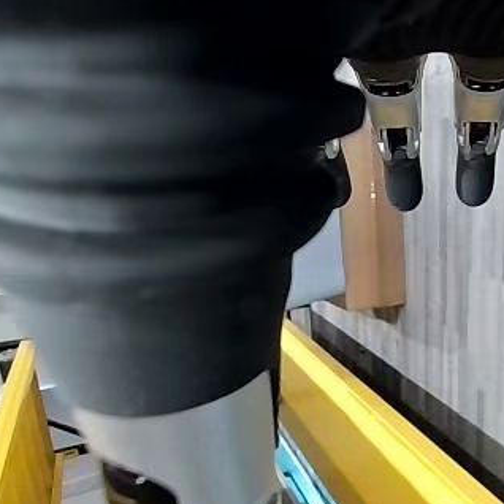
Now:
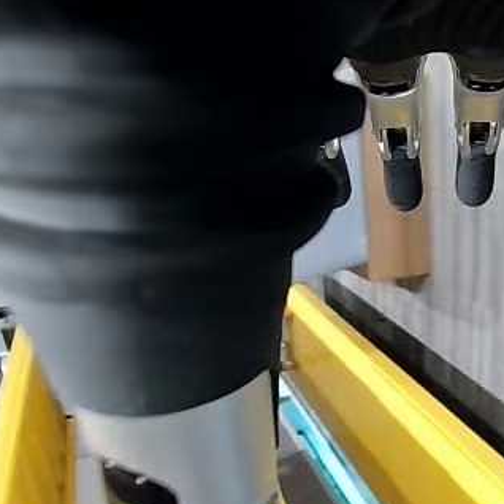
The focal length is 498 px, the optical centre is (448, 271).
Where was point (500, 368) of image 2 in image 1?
[467, 389]
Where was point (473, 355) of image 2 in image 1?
[443, 379]
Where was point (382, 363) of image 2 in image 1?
[358, 389]
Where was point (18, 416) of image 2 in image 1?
[11, 435]
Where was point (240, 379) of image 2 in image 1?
on the gripper
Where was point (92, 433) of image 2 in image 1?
on the gripper
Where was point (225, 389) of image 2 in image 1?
on the gripper
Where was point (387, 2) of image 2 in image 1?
on the gripper
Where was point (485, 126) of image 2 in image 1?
on the gripper
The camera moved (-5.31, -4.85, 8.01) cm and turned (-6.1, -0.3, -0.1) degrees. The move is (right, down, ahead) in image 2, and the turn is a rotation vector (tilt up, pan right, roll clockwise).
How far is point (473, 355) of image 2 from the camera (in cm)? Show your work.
In image 1: (443, 379)
Lens distortion: small
Corrected for the turn = (443, 379) rotated by (6.1, 0.3, 0.1) degrees = (446, 325)
Shift in y = 325 - 355 = -30 px
Pixels from centre = 325 - 271 = 54 px
Depth = (focal length * move down - pixels from centre * move ahead) / shift = (498 * (-4.85) - 54 * 8.01) / (-30) = (-2415.3 - 432.54) / (-30) = -2847.84 / (-30) = 94.9 cm
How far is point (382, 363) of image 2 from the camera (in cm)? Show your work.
In image 1: (358, 389)
Lens distortion: small
Corrected for the turn = (358, 389) rotated by (6.1, 0.3, 0.1) degrees = (362, 334)
Shift in y = 334 - 363 = -29 px
Pixels from centre = 334 - 271 = 63 px
Depth = (focal length * move down - pixels from centre * move ahead) / shift = (498 * (-4.85) - 63 * 8.01) / (-29) = (-2415.3 - 504.63) / (-29) = -2919.93 / (-29) = 100.7 cm
